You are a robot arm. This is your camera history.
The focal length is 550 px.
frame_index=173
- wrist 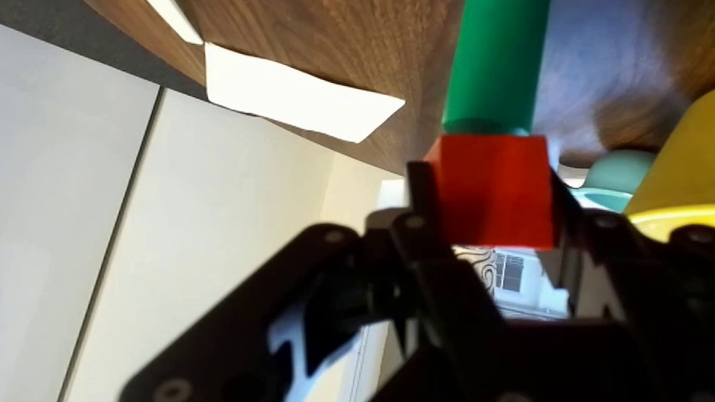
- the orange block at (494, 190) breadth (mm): 30
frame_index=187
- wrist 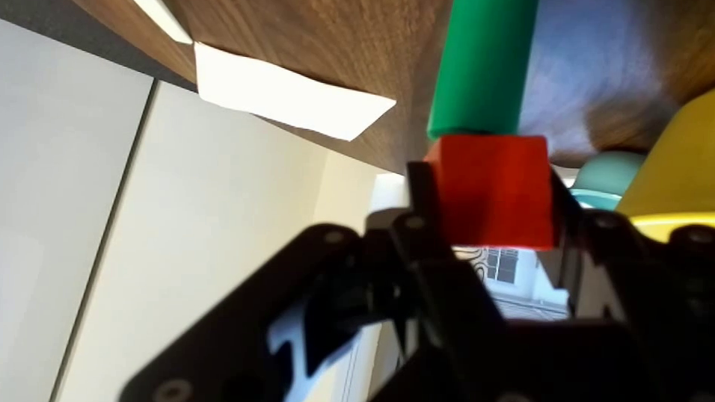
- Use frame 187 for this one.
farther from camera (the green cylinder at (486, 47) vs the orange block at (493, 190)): green cylinder
